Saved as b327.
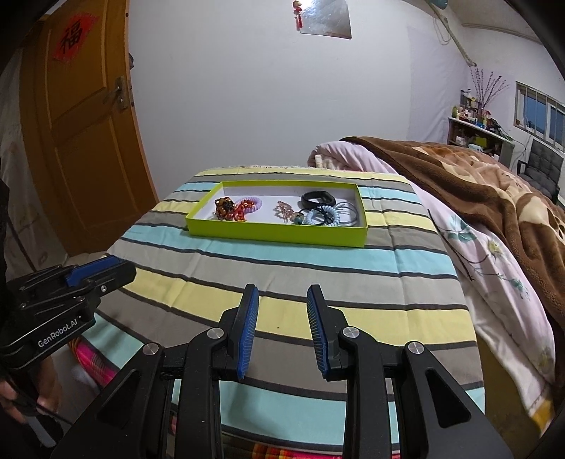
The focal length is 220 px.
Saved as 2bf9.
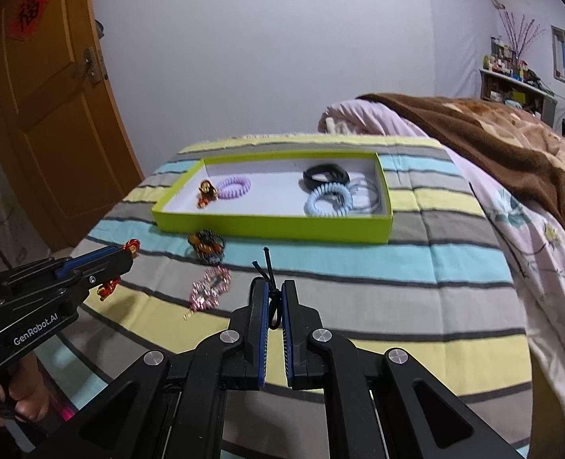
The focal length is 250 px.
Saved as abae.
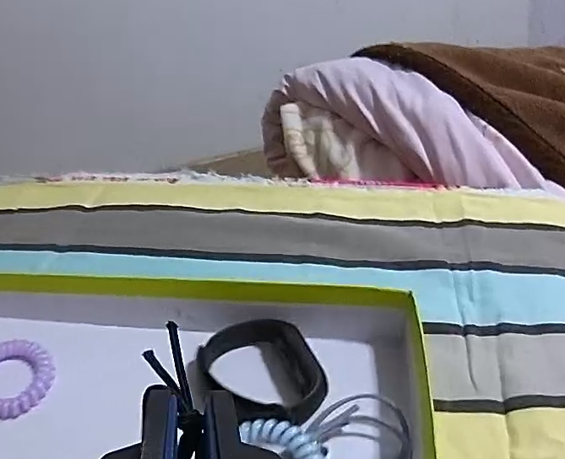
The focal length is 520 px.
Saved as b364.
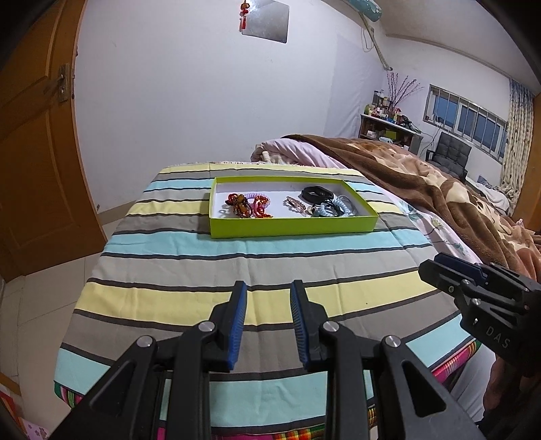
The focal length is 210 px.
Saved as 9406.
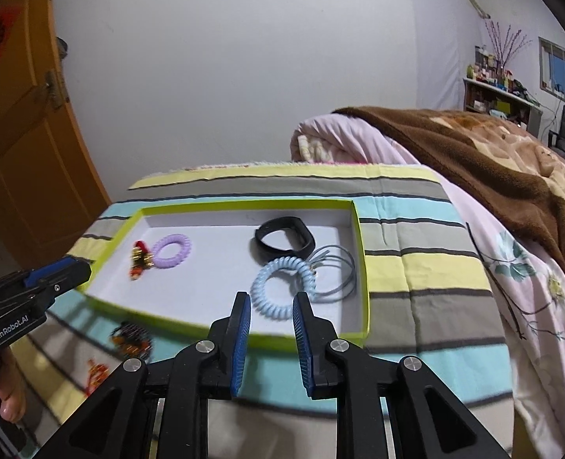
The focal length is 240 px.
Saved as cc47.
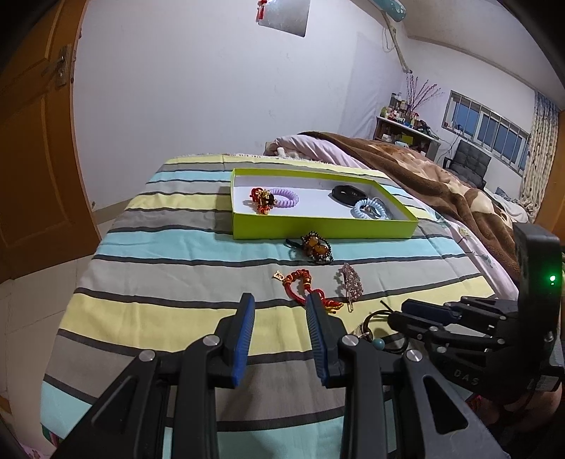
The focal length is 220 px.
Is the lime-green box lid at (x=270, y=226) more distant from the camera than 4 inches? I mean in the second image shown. yes
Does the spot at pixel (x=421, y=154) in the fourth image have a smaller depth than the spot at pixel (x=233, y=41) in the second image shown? no
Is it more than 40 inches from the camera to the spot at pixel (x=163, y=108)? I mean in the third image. yes
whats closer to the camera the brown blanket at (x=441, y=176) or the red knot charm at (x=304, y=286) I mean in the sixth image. the red knot charm
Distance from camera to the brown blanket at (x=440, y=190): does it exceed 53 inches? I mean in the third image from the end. no
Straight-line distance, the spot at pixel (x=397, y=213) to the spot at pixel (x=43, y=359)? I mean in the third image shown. 9.9 inches
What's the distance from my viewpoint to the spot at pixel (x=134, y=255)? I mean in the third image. 13.1 inches
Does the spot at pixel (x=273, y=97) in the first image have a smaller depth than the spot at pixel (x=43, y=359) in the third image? no
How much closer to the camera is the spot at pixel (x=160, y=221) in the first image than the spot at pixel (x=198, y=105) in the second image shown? 30.9 inches
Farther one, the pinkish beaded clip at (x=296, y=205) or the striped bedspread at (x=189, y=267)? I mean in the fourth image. the pinkish beaded clip
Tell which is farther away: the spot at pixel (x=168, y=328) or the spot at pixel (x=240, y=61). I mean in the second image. the spot at pixel (x=240, y=61)
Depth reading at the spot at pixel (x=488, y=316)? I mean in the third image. 10.8 inches
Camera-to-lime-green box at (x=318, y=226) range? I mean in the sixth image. 10.0 inches
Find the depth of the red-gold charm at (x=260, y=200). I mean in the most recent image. 11.6 inches
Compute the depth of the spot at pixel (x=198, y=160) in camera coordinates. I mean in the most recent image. 17.6 inches
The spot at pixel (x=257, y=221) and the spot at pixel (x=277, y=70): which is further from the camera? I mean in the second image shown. the spot at pixel (x=277, y=70)
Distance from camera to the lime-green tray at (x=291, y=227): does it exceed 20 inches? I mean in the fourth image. no
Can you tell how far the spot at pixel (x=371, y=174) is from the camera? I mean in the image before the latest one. 13.5 inches
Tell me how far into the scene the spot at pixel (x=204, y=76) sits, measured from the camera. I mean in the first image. 39.6 inches
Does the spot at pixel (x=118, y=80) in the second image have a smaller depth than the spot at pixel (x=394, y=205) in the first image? no
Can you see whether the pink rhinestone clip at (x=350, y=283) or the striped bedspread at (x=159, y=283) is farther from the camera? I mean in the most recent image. the pink rhinestone clip
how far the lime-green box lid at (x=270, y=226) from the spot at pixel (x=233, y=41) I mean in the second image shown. 49.5 inches
